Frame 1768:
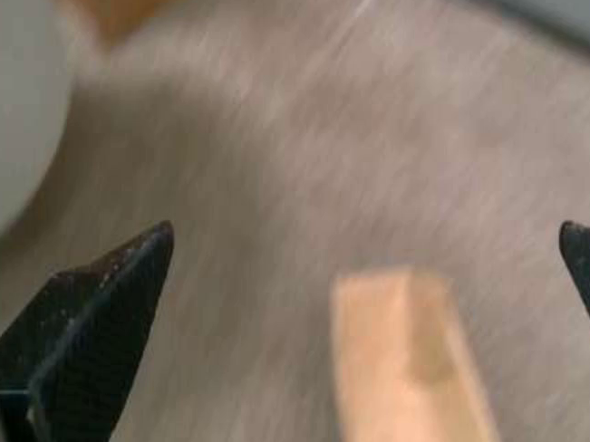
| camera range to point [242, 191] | 0.32m |
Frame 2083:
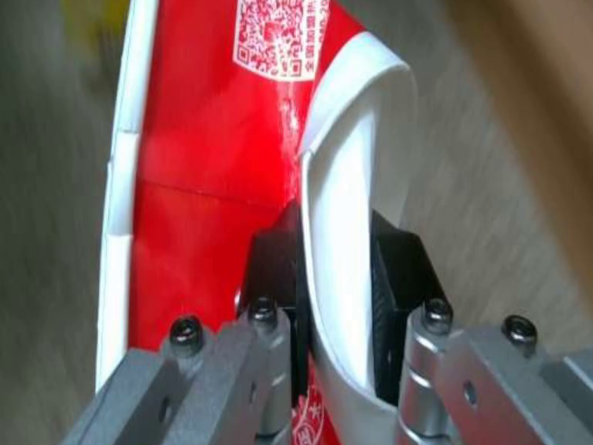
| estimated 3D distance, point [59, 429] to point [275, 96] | 0.19m |
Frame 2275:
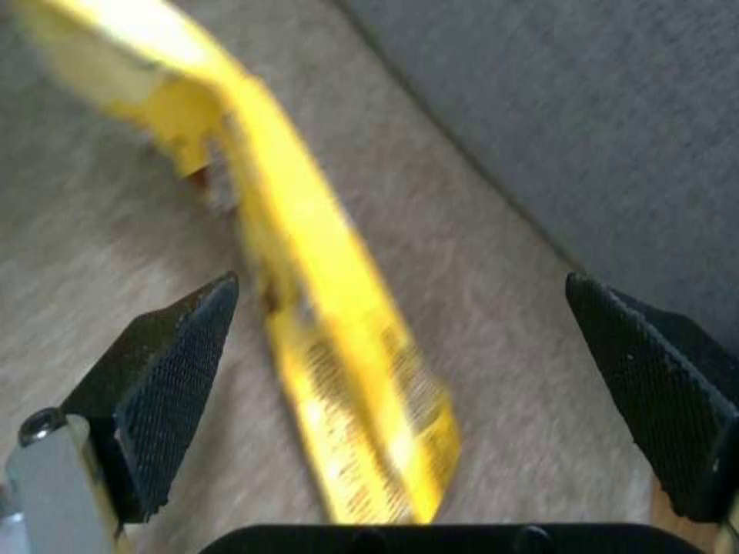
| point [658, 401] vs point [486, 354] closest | point [658, 401] |
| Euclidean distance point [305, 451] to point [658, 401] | 0.12m |
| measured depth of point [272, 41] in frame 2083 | 0.14m |
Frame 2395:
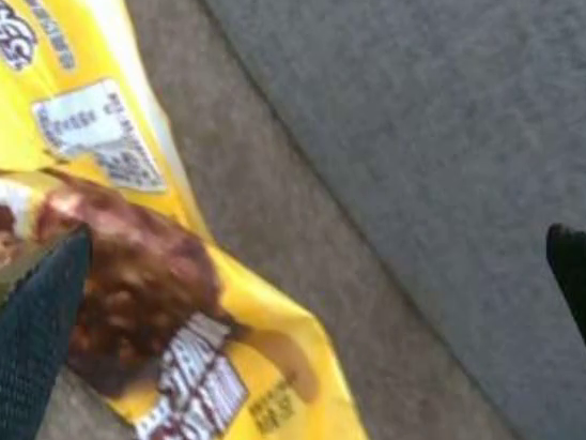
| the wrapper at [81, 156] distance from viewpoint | 0.16m |
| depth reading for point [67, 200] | 0.14m |
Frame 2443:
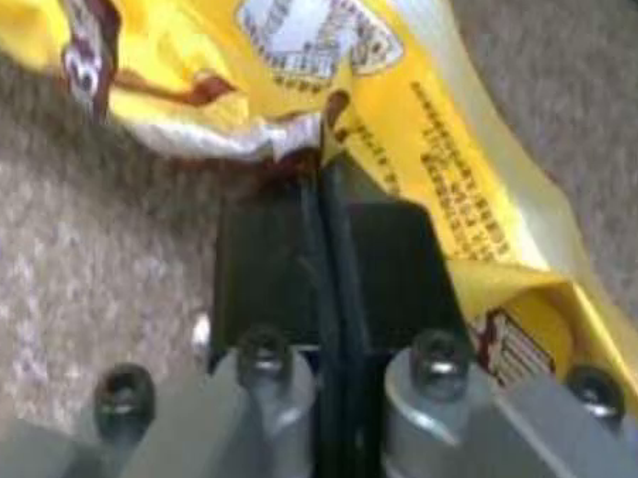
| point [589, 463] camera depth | 0.07m |
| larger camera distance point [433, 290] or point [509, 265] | point [509, 265] |
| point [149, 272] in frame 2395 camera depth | 0.15m |
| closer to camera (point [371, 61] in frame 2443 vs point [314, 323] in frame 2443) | point [314, 323] in frame 2443 |
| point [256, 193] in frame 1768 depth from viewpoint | 0.32m |
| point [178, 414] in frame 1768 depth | 0.25m |
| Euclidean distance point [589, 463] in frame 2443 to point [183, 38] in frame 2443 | 0.09m |
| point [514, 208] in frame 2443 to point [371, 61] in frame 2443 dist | 0.03m |
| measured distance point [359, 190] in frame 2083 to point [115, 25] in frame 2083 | 0.28m |
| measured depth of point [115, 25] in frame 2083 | 0.31m |
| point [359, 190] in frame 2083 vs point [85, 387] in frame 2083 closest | point [359, 190] in frame 2083 |
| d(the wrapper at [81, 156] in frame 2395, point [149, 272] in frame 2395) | 0.04m |
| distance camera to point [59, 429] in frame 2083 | 0.21m |
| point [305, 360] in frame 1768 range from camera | 0.26m |
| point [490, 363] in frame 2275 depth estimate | 0.20m |
